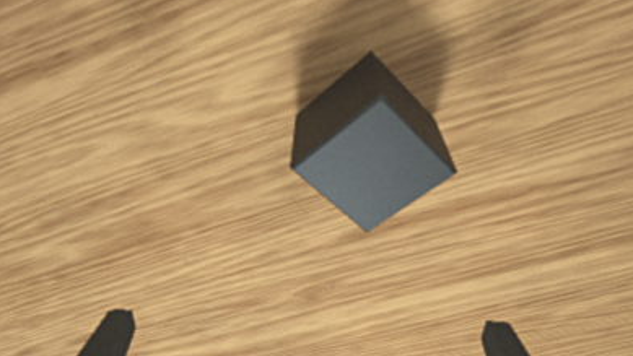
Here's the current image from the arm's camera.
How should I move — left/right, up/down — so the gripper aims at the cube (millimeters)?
right 17 mm, up 38 mm
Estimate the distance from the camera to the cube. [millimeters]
128 mm
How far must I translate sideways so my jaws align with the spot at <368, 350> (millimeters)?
right 29 mm
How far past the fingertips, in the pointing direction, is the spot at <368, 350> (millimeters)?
67 mm
